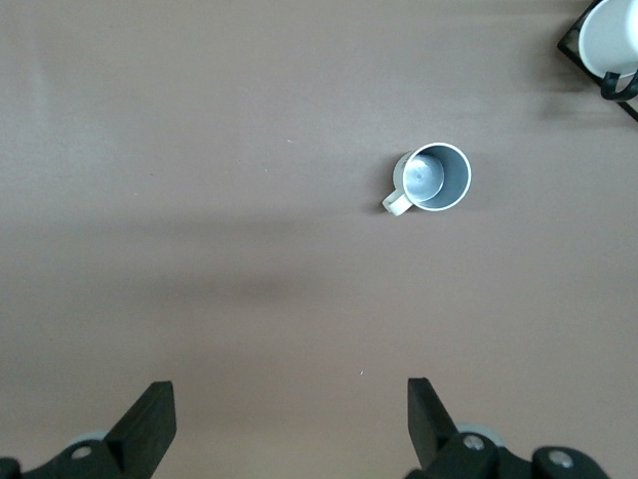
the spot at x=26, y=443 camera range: 65.8 cm
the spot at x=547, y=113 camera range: 55.1 cm
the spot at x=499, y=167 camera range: 56.5 cm
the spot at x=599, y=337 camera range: 60.1 cm
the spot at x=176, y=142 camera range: 57.1 cm
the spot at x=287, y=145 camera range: 56.8 cm
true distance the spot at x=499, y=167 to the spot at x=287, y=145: 30.4 cm
